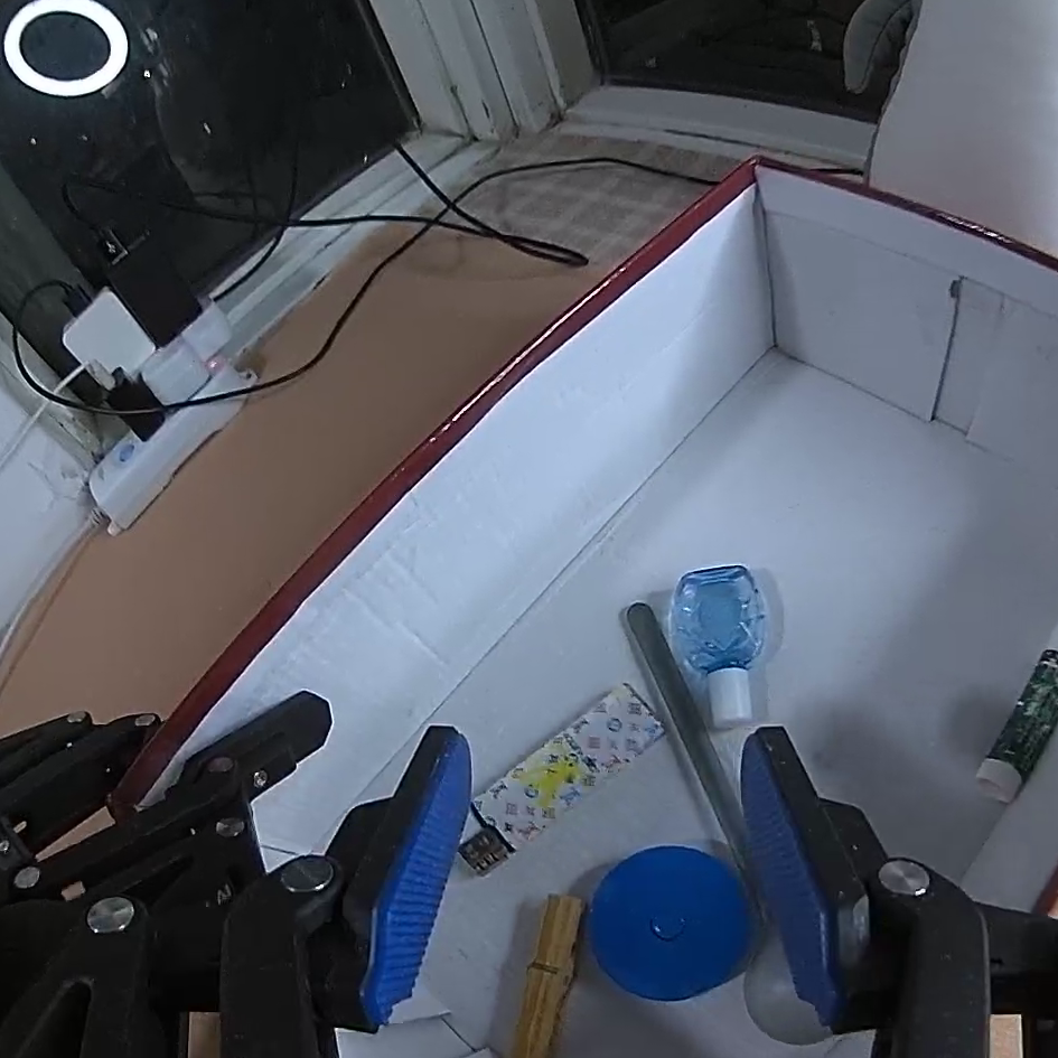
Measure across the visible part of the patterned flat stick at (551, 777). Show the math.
Real size ≈ 2.3 cm
Opposite edges: (531, 751), (573, 805)
Size in the image = √((573 - 531)² + (805 - 751)²) = 68 px
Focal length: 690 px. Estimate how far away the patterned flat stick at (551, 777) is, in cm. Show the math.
Distance = focal length × real size / size in the image = 690 × 2.3 / 68 = 23.3 cm
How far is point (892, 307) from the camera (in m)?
0.240
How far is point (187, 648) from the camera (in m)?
0.303
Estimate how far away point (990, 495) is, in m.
0.249
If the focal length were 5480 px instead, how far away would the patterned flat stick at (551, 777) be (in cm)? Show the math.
Distance = focal length × real size / size in the image = 5480 × 2.3 / 68 = 185.4 cm
